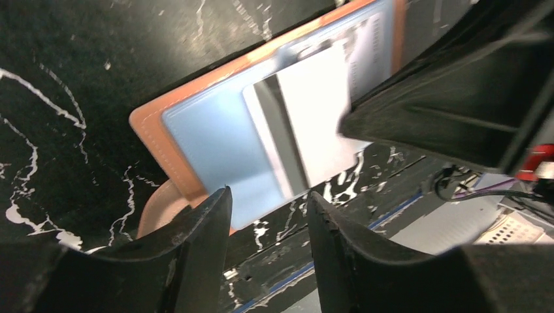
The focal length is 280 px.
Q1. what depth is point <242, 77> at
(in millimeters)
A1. 128 millimeters

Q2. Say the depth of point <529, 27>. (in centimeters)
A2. 10.4 centimeters

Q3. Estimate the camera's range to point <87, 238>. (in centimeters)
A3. 13.8 centimeters

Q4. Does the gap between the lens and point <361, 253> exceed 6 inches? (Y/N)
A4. N

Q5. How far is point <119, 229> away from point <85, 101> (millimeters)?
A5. 70 millimeters

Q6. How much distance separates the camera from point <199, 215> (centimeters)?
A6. 10.2 centimeters

